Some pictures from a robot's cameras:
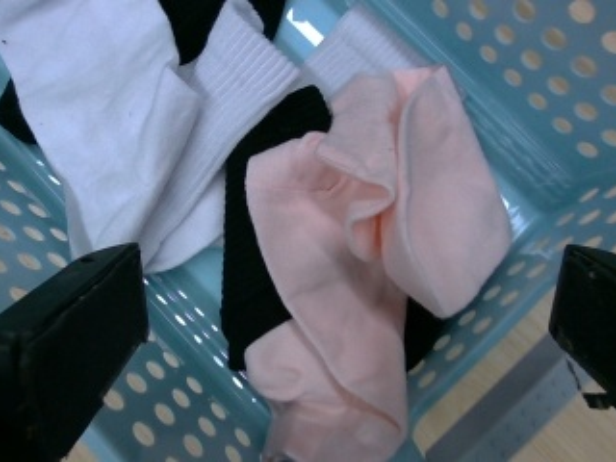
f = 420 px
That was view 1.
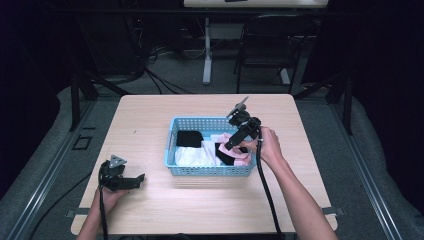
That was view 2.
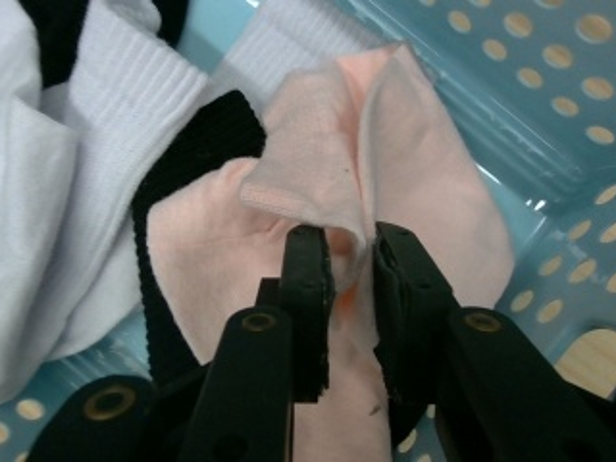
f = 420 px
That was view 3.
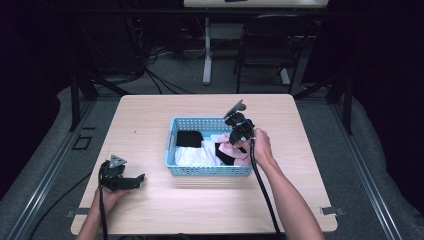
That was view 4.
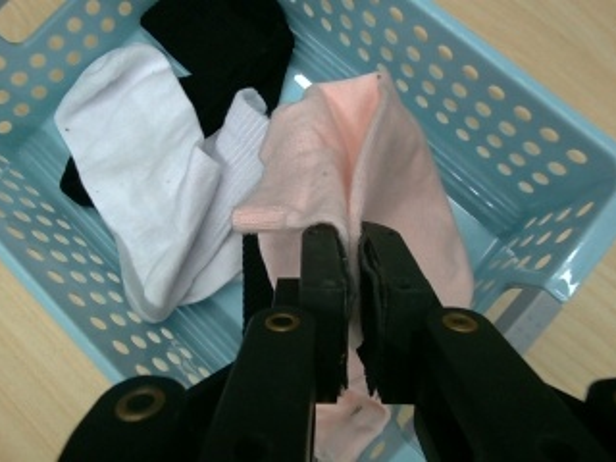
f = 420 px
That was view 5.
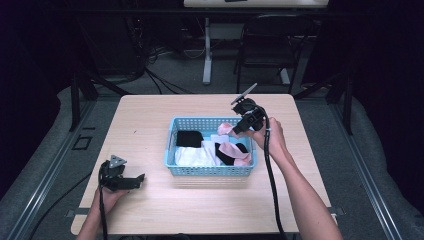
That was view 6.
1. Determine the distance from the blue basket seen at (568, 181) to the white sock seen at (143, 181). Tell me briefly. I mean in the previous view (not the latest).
Somewhere around 22.1 centimeters.
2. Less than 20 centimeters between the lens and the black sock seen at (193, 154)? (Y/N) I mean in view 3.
Y
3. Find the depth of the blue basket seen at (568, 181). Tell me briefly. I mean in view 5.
19.6 centimeters or so.
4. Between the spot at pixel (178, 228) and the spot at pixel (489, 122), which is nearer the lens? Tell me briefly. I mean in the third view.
The spot at pixel (178, 228) is closest.
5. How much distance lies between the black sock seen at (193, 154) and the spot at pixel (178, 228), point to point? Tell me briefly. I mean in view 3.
Just about 2.8 centimeters.
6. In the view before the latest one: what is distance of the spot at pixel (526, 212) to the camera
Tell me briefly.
The spot at pixel (526, 212) sits about 23.8 centimeters away.
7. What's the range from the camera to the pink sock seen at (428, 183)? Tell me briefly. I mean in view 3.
The camera is 13.3 centimeters from the pink sock seen at (428, 183).
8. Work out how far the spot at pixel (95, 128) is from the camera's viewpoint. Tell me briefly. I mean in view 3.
12.8 centimeters from the camera.
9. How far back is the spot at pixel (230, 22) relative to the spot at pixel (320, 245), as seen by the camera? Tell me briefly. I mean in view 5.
17.0 centimeters farther.
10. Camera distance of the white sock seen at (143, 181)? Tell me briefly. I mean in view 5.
Depth: 23.8 centimeters.
